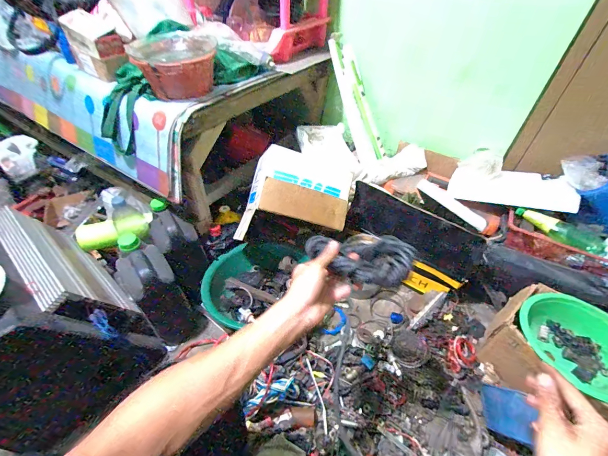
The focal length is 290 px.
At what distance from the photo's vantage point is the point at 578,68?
2.628ft

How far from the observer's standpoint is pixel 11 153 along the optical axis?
48.92 inches

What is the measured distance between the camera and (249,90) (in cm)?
82.6

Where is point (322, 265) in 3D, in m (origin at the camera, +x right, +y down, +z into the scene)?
(0.027, 0.055, 0.425)

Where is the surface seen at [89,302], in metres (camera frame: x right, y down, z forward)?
(-0.486, 0.168, 0.656)

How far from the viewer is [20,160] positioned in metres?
1.266

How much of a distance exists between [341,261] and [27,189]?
55.22 inches

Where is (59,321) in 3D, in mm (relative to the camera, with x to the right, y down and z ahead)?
(-508, 194, 603)

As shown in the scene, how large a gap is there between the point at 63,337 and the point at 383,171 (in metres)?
1.012

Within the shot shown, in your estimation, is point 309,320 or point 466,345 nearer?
point 309,320

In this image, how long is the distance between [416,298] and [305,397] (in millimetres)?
497

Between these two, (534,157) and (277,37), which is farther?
(534,157)

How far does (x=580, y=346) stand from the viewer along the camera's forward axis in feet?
2.547

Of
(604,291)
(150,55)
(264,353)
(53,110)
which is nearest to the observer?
(264,353)

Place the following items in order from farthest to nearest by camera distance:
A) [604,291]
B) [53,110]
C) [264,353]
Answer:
1. [53,110]
2. [604,291]
3. [264,353]

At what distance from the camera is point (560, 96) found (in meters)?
0.856

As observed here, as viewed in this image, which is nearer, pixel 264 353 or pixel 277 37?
pixel 264 353

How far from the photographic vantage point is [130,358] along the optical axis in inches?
29.32

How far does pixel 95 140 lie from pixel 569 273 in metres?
1.396

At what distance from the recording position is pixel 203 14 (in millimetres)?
993

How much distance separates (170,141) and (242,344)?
56.6cm

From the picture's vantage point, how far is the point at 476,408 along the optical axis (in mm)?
769

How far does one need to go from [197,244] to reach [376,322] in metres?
0.623
